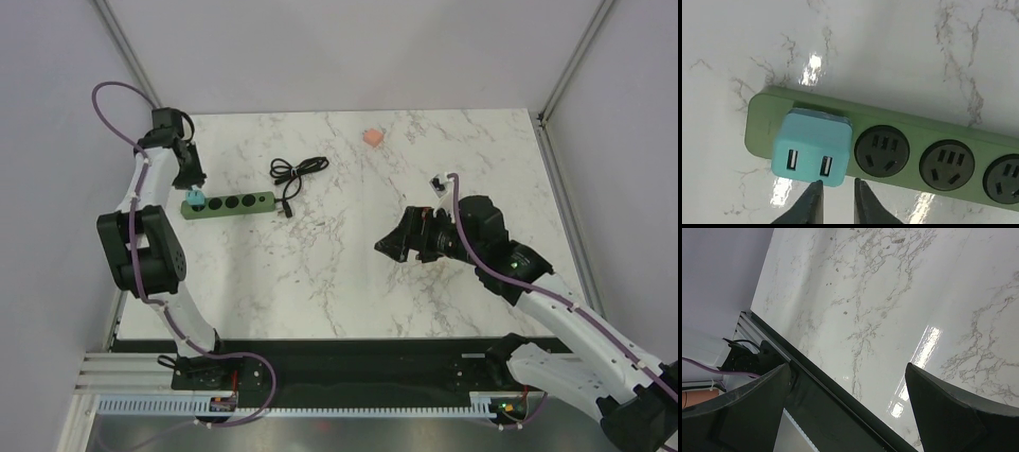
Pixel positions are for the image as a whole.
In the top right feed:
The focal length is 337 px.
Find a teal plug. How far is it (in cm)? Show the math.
Pixel: (812, 148)
Edges: (775, 139), (849, 154)
Span in pixels = √((849 - 775)² + (154 - 139)²) = 76 px
True span ≈ 4.0 cm
Depth = focal length × true span / span in pixels = 337 × 4.0 / 76 = 17.7 cm
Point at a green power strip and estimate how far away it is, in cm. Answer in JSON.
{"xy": [979, 145], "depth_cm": 22.0}
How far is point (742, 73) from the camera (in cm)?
24.1
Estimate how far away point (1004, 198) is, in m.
0.228
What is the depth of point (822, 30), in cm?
22.9
